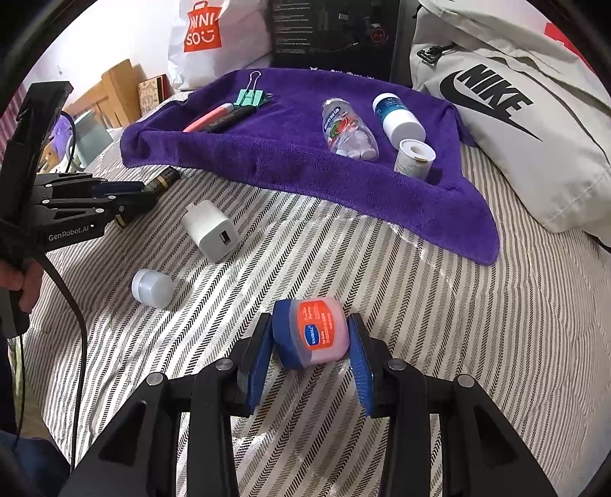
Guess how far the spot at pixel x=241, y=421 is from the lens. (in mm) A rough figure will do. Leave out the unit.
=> 97
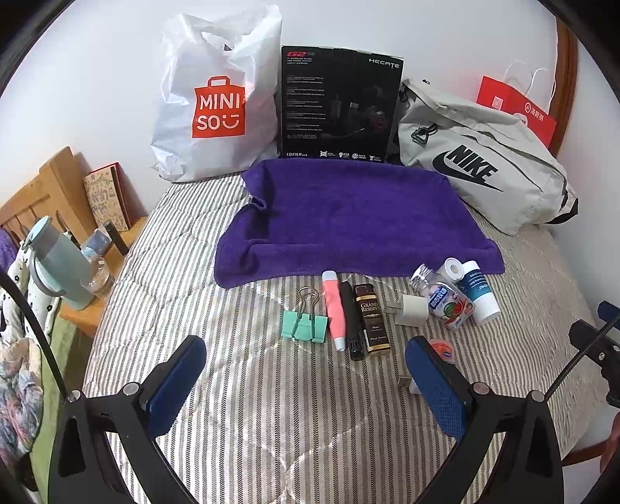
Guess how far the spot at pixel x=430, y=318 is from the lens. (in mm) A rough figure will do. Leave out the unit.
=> 235
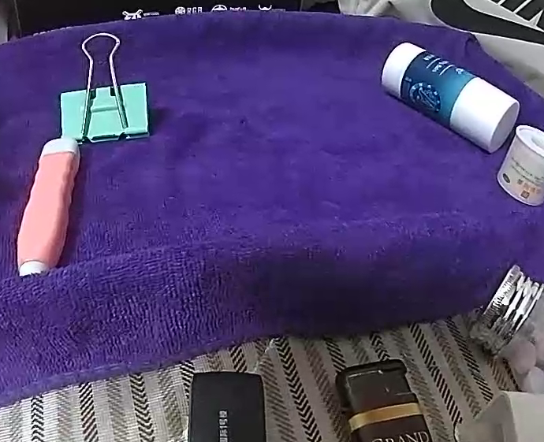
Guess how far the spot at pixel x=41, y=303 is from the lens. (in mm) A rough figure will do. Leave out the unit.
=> 113
